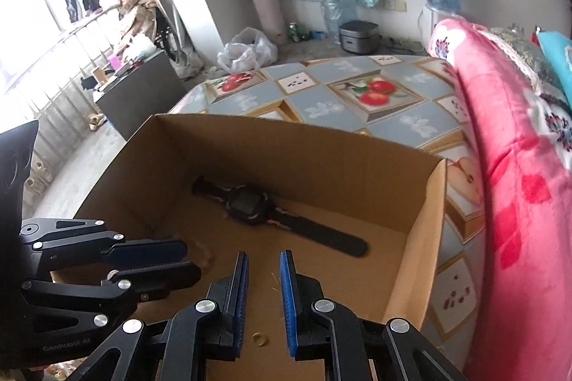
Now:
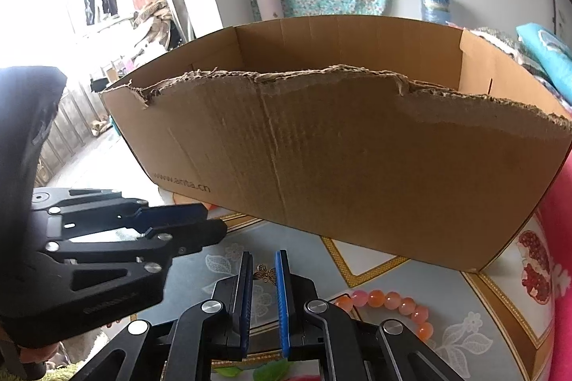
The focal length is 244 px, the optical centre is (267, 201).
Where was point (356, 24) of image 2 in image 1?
[280, 135]
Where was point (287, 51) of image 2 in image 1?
[213, 151]
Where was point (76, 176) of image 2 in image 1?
[79, 177]
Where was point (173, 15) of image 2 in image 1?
[157, 3]
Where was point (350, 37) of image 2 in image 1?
[275, 149]
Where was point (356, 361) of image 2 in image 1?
on the gripper
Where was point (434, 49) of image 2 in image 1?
[388, 176]
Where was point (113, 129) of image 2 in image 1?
[110, 122]
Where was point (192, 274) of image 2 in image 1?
out of view
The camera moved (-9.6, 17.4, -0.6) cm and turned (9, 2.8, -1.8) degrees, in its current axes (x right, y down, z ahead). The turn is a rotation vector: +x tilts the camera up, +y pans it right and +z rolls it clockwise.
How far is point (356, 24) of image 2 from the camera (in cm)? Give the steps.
In image 1: (280, 135)
Lens distortion: too large to triangulate
Depth ≈ 20.5 cm
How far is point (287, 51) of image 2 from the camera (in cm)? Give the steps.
In image 1: (213, 151)
Lens distortion: too large to triangulate
Depth ≈ 26.8 cm
